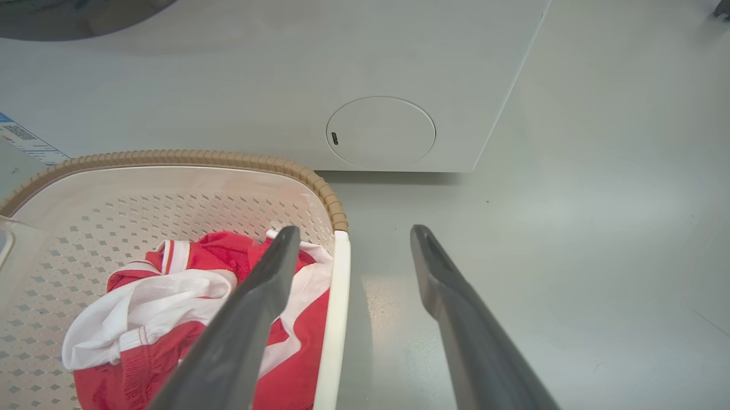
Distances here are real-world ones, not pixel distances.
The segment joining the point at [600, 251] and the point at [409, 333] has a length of 22.3 cm.
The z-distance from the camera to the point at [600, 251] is 29.3 cm.
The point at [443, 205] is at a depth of 33.8 cm.
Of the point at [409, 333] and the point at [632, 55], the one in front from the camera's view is the point at [409, 333].
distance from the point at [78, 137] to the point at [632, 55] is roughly 79.9 cm
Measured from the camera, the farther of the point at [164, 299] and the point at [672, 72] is the point at [672, 72].
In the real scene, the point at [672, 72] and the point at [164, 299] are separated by 73.1 cm, point to point.
